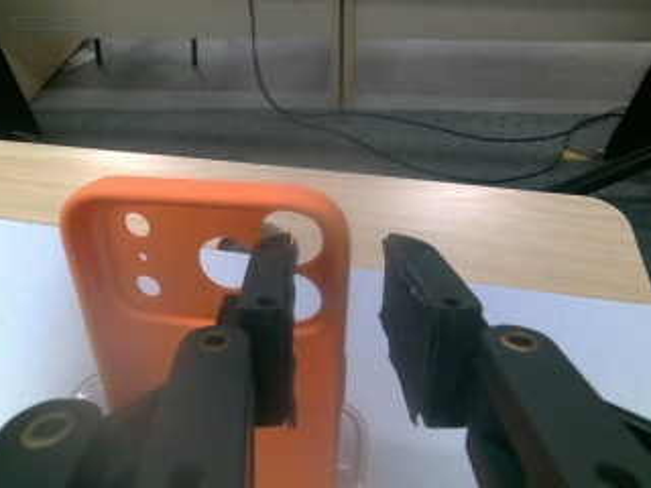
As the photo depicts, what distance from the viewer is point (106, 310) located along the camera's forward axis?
12.5 centimetres

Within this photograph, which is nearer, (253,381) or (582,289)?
(253,381)

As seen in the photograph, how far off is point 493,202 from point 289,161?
3.656 feet

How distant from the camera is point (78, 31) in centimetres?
132.9

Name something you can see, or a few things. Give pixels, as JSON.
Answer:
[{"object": "orange case", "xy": [173, 336]}]

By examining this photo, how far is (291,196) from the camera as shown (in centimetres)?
10.5

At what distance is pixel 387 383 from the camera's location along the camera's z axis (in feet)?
0.732

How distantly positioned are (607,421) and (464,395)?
27mm

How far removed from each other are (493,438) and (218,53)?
1956 mm

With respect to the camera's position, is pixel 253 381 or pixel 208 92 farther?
pixel 208 92

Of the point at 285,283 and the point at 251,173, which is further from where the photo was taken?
the point at 251,173

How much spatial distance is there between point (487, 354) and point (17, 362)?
0.255 m

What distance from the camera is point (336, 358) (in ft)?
0.413

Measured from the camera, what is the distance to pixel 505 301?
25.0cm

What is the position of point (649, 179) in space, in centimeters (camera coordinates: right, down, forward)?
(90.6, -18.0, 128.3)

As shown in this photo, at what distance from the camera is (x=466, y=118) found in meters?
1.492

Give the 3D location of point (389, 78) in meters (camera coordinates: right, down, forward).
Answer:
(0.232, -0.609, 1.634)

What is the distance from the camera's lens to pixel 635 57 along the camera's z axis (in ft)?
5.429
